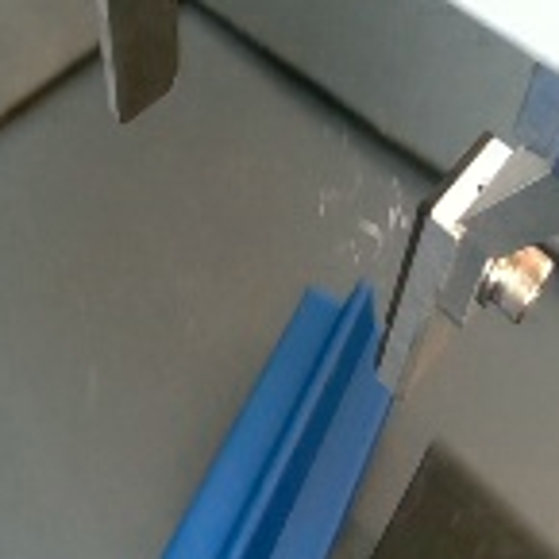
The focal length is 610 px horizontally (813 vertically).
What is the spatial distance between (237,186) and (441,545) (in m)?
0.165

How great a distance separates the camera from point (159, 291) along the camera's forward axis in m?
0.266

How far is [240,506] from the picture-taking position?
0.615 ft

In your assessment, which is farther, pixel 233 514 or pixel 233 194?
pixel 233 194

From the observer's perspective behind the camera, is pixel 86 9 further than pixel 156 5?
Yes

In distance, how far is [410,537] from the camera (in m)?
0.195

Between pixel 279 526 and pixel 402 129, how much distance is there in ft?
0.608

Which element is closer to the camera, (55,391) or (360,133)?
(55,391)

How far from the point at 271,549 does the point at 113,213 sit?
0.158 m

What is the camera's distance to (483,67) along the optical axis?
300mm

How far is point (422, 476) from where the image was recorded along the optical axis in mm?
193

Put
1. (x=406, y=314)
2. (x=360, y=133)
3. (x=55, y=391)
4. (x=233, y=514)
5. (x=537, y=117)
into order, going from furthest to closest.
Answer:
(x=360, y=133), (x=55, y=391), (x=233, y=514), (x=406, y=314), (x=537, y=117)

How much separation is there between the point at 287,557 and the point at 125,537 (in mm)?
63

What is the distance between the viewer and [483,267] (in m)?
0.109

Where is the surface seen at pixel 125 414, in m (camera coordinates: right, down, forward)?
(-0.061, 0.040, 0.232)

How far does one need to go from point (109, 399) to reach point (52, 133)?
13.4 cm

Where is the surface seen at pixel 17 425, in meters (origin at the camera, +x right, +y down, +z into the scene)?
(-0.103, 0.043, 0.225)

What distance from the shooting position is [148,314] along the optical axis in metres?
0.258

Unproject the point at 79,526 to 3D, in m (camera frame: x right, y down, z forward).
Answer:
(-0.072, 0.066, 0.207)

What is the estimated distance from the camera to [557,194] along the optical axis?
0.322 ft

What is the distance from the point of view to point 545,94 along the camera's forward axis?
97 mm

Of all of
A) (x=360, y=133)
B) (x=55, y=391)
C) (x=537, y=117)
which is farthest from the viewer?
(x=360, y=133)

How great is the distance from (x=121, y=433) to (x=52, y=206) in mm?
106
